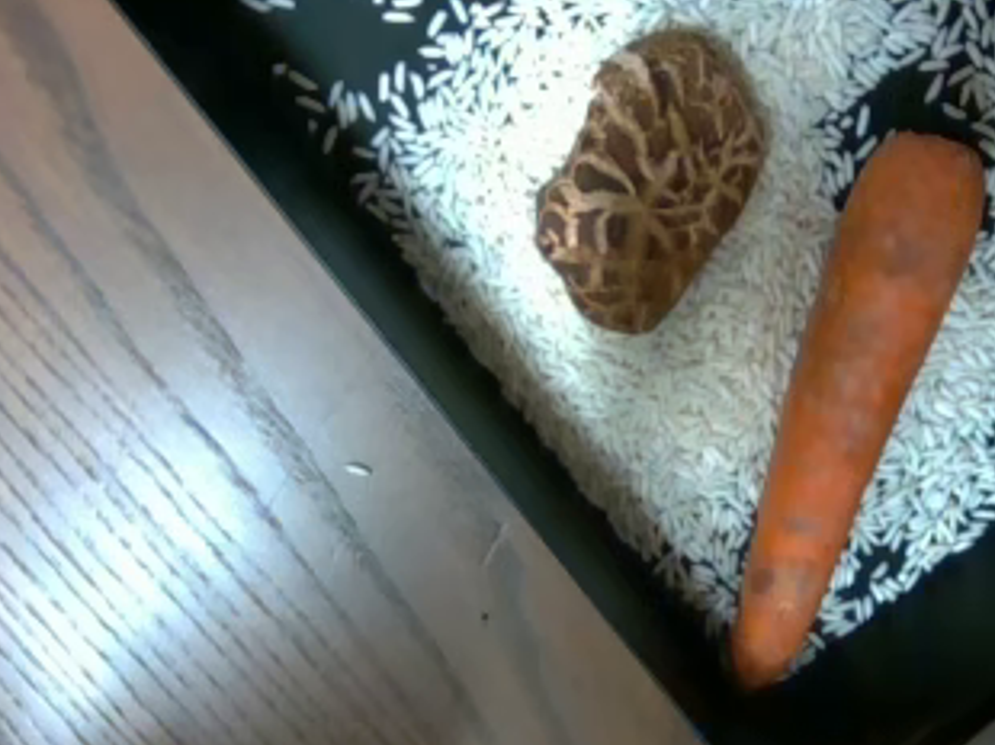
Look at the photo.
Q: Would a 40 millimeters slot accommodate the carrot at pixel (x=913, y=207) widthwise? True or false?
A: True.
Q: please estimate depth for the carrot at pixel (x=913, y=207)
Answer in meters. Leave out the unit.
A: 0.221
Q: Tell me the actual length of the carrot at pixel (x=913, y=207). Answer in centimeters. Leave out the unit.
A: 13.5
